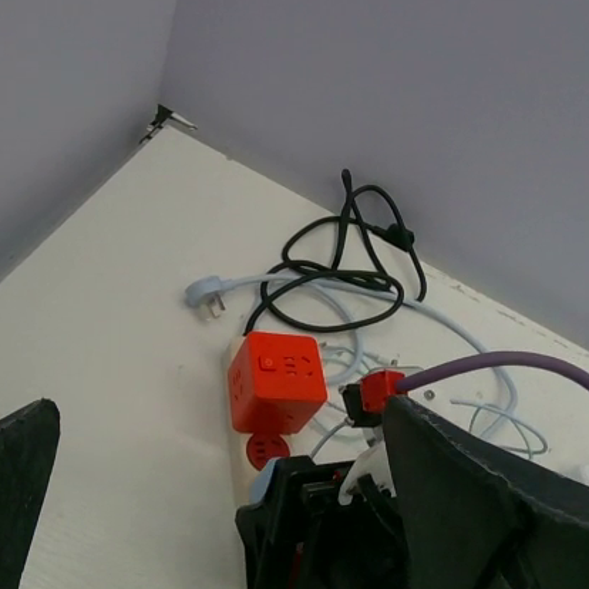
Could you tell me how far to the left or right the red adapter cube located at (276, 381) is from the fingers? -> right: 2.7 cm
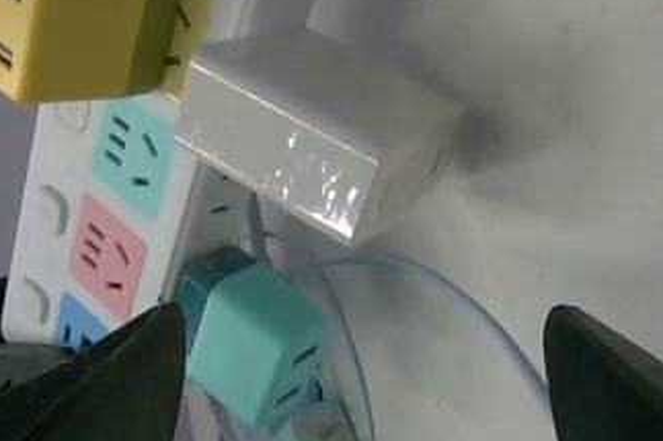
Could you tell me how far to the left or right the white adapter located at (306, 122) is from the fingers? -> left: 1.3 cm
